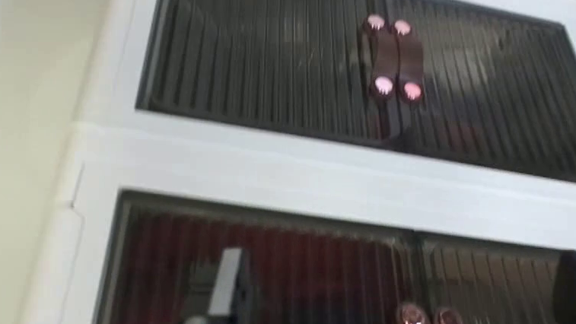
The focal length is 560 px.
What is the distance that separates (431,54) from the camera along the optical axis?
0.50m

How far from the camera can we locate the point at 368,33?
49.3cm

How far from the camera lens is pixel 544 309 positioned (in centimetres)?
36.9

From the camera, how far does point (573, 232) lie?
1.346ft

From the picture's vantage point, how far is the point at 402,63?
0.48m

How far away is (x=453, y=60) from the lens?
50.0 cm

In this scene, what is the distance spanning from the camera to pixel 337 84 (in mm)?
454
